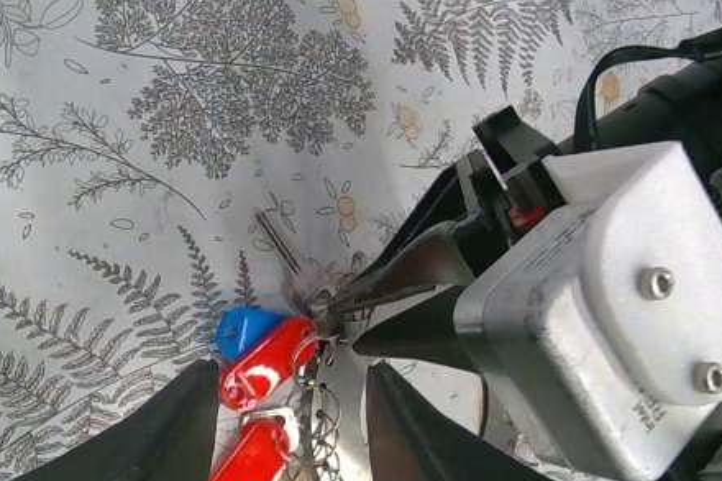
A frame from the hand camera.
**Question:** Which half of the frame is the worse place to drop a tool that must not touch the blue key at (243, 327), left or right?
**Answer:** Left

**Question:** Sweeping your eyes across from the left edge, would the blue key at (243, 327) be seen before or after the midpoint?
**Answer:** Before

